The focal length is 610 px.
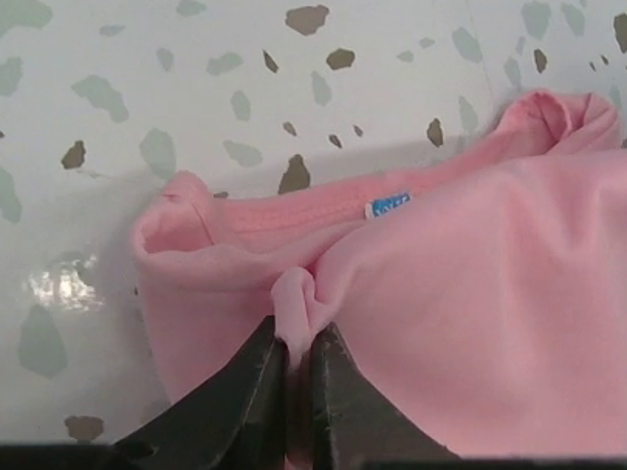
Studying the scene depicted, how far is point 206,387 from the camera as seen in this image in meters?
0.10

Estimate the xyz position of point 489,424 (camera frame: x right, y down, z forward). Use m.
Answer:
(0.058, 0.062, 0.195)

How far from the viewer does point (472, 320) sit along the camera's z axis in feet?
0.59

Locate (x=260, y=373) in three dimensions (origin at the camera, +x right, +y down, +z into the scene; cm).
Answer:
(-0.9, 2.4, 10.4)

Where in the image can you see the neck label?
(389,206)

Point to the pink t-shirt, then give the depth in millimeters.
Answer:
(525, 275), 192 millimeters

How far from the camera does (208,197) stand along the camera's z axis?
0.605ft

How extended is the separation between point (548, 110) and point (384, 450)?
24.0 centimetres

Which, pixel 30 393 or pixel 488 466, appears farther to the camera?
pixel 30 393

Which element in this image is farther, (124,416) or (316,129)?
(316,129)

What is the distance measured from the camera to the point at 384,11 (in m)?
0.26

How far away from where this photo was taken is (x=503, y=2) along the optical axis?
0.955 ft

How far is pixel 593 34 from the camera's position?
0.32 m

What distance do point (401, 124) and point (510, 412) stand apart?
0.12m

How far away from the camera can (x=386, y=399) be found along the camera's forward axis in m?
0.09

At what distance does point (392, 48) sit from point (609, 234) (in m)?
0.12

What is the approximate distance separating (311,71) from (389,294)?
0.11 m

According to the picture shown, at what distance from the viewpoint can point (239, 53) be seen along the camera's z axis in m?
0.23

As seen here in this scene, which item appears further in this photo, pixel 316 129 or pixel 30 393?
pixel 316 129
